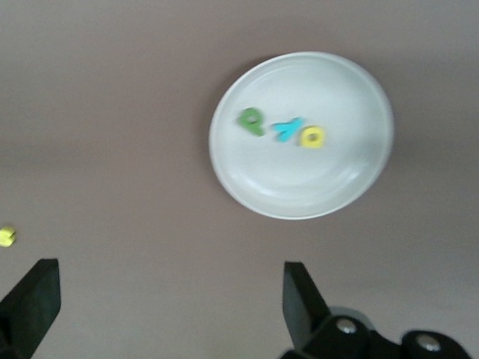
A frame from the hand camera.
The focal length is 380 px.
Give the along-axis distance from the fingertip plane to the plate at (x=301, y=134).
=> 0.278 m
Shift the hand to face the plate at (x=301, y=134): how much over and up or down?
=> 0.130 m right / 0.025 m up
